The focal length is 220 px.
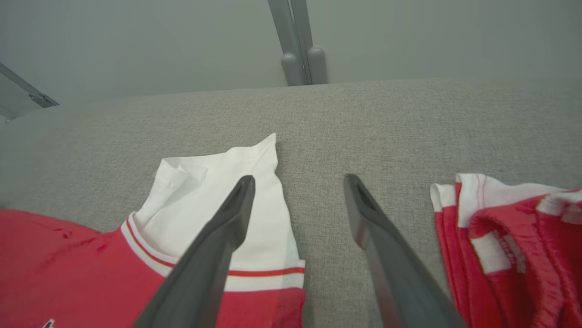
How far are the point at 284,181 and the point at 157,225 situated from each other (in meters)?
0.105

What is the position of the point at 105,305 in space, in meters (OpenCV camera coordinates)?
(-0.129, 0.100, 0.148)

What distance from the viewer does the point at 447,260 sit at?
126mm

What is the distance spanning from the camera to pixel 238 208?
8.5 cm

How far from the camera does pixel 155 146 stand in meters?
0.224

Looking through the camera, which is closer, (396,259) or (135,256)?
(396,259)

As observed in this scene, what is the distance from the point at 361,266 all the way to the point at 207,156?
151mm

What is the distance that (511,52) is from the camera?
1.260 ft

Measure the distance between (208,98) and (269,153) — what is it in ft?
0.403

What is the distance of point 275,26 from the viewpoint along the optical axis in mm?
405

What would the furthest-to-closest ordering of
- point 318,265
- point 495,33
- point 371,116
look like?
point 495,33 → point 371,116 → point 318,265

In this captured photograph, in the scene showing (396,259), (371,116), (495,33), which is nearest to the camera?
(396,259)

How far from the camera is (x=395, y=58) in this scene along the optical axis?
17.26 inches

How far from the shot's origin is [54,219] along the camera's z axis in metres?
0.198

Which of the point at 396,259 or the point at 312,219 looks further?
the point at 312,219

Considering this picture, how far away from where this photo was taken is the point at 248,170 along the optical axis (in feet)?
0.604

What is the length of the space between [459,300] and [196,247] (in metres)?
0.135

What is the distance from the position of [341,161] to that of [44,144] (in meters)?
0.373

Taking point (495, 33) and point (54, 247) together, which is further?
point (495, 33)

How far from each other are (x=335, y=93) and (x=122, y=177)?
222mm

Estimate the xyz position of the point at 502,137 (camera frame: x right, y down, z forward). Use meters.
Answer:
(0.159, -0.019, 0.162)

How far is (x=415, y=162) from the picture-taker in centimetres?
16.4

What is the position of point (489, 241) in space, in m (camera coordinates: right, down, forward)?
(0.109, 0.043, 0.118)
